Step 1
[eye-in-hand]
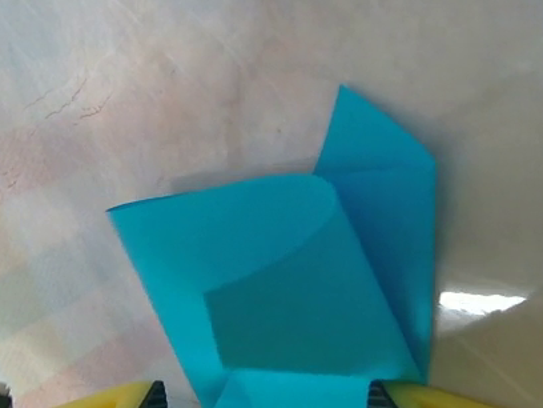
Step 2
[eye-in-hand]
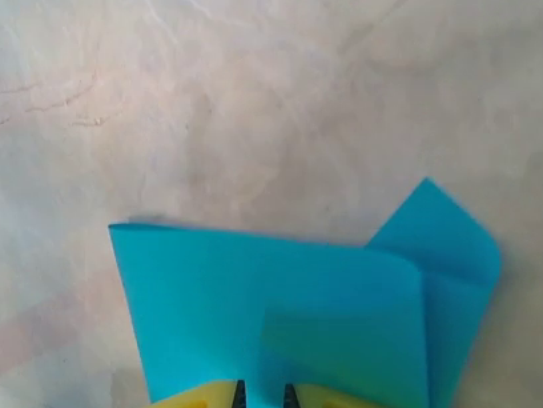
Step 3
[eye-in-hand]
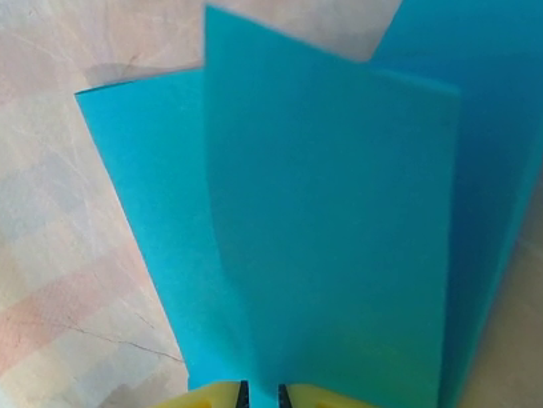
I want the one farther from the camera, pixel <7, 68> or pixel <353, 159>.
pixel <7, 68>
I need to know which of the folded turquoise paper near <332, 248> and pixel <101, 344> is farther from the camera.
pixel <101, 344>
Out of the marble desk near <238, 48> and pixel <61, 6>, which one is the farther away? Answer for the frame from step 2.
pixel <61, 6>
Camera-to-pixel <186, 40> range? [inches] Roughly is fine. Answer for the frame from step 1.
4 inches
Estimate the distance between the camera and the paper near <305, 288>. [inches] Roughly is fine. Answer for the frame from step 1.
4 inches
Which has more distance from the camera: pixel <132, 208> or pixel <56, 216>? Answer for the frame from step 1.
pixel <56, 216>
